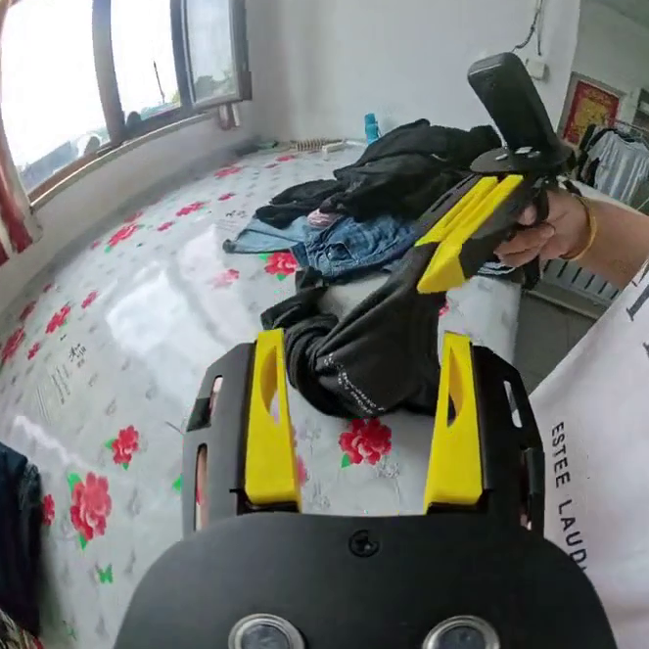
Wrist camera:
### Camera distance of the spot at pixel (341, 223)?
approximately 75.0 centimetres

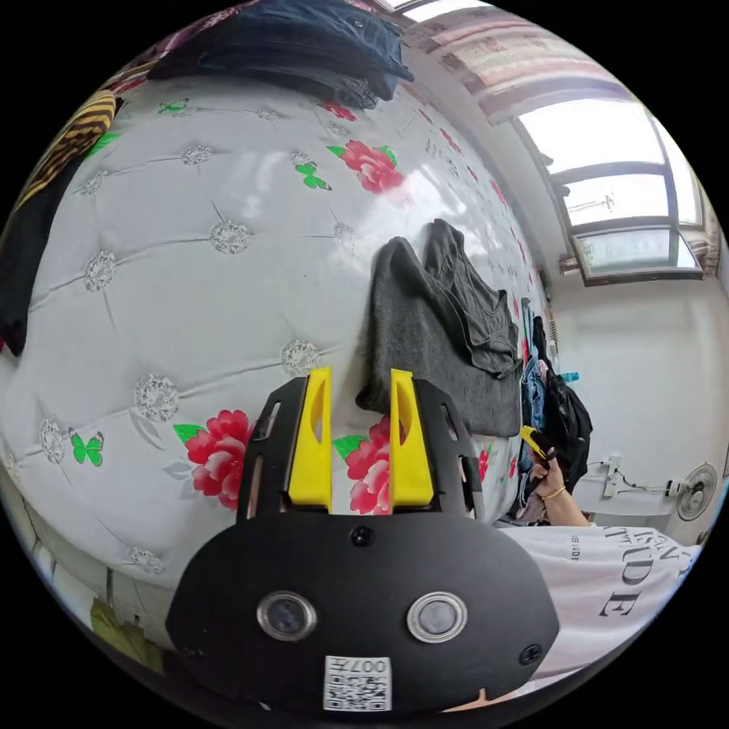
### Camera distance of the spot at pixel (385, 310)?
approximately 21.7 centimetres

